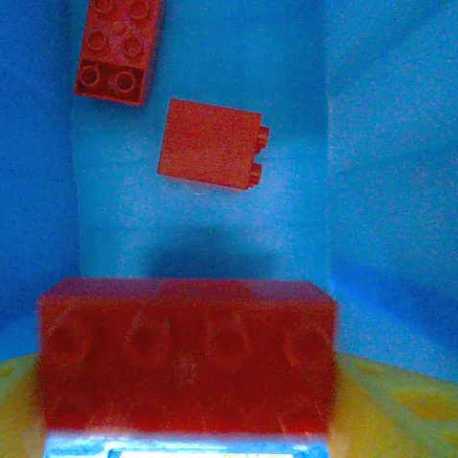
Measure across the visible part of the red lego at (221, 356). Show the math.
Physical size ≈ 6.4 cm
Opposite edges: (40, 355), (333, 357)
Size in pixels = sqrt((333 - 40)^2 + (357 - 355)^2) = 293 px
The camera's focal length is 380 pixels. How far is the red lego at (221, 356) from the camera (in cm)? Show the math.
Depth = focal length * physical size / size in pixels = 380 * 6.4 / 293 = 8.3 cm
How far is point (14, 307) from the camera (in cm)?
12.8
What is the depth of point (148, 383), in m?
0.081
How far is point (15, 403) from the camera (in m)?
0.072
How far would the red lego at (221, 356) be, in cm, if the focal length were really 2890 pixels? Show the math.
Depth = focal length * physical size / size in pixels = 2890 * 6.4 / 293 = 63.1 cm
